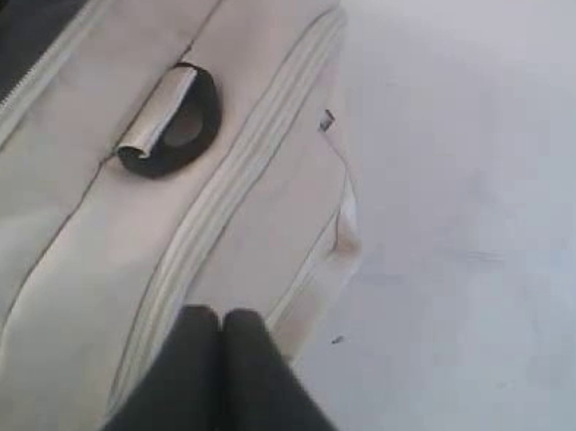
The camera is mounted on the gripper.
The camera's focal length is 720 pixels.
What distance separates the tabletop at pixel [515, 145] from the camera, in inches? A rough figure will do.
Its depth is about 20 in.
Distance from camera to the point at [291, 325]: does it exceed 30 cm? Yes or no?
yes
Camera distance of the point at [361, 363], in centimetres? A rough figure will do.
That's 43 cm.
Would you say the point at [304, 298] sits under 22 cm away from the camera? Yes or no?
no
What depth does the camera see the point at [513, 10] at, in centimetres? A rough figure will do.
That's 56 cm.
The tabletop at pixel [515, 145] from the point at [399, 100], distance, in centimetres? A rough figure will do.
It comes to 8 cm.
